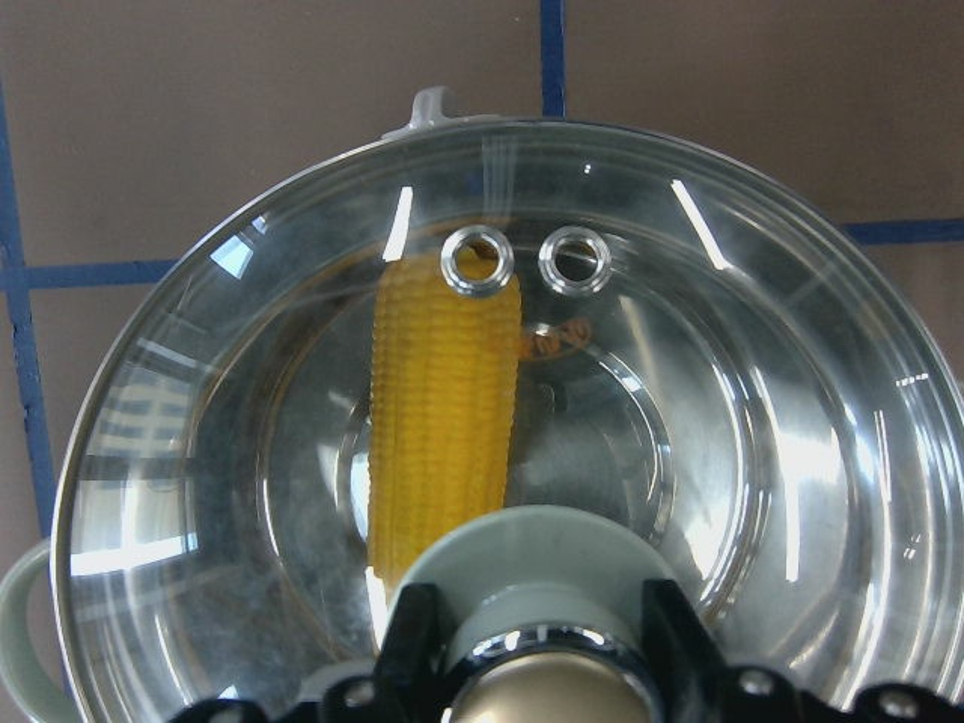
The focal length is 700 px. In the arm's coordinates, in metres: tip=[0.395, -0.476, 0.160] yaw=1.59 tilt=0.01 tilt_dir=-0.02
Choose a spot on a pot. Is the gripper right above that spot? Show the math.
Pot: pixel (720, 384)
Spot straight below the gripper: (538, 618)
Offset right in the picture: about 0.075 m
Offset up in the picture: about 0.039 m
Picture right, in the arm's axes = (cos(yaw), sin(yaw)) = (cos(1.59), sin(1.59)) = (-0.019, 1.000)
Picture up, in the arm's axes = (-sin(yaw), cos(yaw)) = (-1.000, -0.019)
Move = offset right * picture right + offset up * picture up = 0.075 * (-0.019, 1.000) + 0.039 * (-1.000, -0.019) = (-0.040, 0.074) m
Target = tip + move = (0.395, -0.476) + (-0.040, 0.074) = (0.355, -0.402) m
Distance to move = sqrt((-0.040)^2 + 0.074^2) = 0.084 m
Lined up (within 0.02 m)? 0.084 >= 0.02, so no
